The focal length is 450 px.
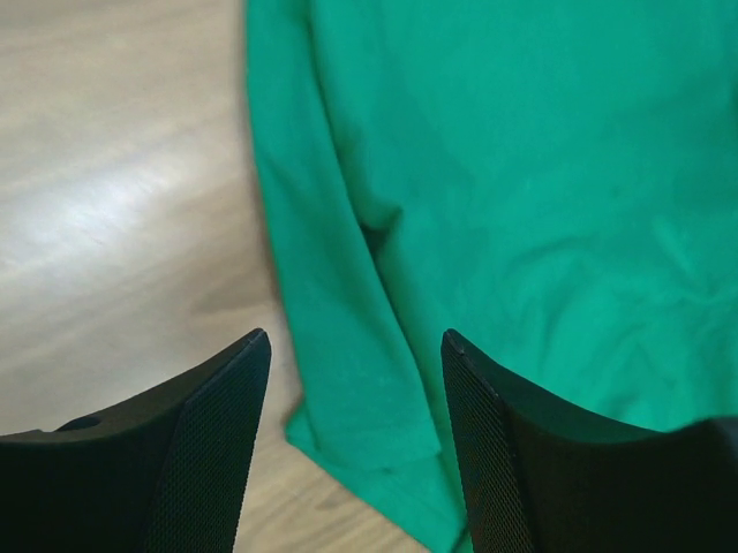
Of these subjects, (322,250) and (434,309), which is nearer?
(322,250)

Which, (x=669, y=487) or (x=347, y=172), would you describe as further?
(x=347, y=172)

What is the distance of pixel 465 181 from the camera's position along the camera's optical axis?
0.834 feet

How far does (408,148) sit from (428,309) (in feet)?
0.284

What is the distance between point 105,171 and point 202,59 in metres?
0.068

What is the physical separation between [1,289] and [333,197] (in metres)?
0.152

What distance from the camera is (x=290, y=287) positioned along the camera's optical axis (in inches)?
8.88

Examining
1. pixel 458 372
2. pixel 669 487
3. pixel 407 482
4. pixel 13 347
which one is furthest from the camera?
pixel 407 482

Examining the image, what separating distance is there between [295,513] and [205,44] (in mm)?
250

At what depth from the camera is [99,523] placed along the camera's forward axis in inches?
2.41

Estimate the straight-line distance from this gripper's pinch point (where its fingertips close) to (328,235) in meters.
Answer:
0.079

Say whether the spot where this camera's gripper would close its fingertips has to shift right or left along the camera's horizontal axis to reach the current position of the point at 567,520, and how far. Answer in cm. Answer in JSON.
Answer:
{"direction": "right", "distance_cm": 3.2}

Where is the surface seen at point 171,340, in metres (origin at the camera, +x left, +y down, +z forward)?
(0.099, 0.029, 0.222)

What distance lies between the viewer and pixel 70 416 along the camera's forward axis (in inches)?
8.38

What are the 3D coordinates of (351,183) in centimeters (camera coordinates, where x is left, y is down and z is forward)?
(1.0, -4.5, 20.8)

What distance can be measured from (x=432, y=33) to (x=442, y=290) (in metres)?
0.137

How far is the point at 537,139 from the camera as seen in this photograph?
0.264 metres

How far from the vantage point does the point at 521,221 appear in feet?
0.888

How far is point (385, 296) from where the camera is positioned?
0.231m

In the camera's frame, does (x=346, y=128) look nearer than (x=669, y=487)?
No

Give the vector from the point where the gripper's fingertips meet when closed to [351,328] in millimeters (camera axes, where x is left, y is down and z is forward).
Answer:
(5, 6, 91)

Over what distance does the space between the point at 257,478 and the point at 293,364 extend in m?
0.067

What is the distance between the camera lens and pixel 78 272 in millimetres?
205

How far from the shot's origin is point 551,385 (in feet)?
0.977

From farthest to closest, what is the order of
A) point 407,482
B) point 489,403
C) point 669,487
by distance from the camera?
point 407,482, point 489,403, point 669,487

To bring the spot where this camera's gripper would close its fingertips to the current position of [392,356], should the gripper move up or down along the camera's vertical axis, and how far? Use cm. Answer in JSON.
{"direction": "down", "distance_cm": 2.1}

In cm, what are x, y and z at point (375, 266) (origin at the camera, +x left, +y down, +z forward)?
(-0.2, -0.8, 22.8)
